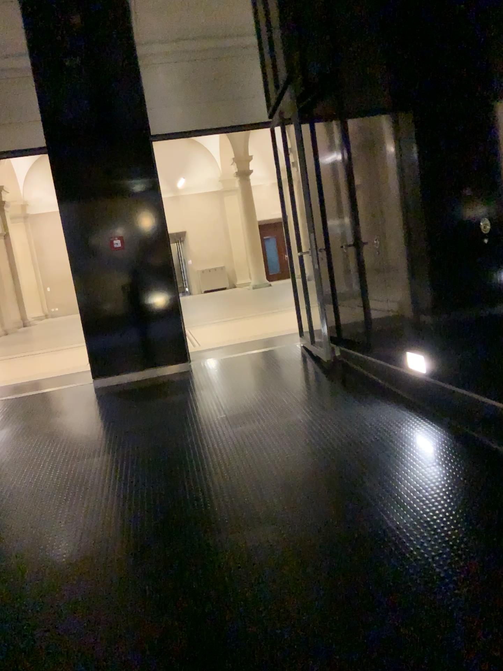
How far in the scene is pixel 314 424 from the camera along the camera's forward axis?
12.5 feet

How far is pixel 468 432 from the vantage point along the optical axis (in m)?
3.48

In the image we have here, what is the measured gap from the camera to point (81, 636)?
6.93 feet

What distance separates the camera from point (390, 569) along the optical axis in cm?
224

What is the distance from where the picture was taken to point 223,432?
3.91m

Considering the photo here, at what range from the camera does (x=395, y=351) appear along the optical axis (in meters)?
4.07

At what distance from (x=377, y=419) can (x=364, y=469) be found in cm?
73

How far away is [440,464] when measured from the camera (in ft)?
10.3

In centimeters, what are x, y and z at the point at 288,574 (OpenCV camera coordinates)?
(16, 101, 230)

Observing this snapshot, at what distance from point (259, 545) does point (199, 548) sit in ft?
0.93

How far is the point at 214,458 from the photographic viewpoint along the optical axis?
3541 millimetres

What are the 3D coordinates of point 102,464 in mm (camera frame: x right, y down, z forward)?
(-977, 895, 3678)

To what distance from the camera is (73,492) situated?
3314 millimetres

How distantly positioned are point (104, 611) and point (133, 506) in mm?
874

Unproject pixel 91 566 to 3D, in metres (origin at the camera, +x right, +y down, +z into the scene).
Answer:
(-0.74, 1.10, 2.59)

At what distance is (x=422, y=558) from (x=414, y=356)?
6.28 feet
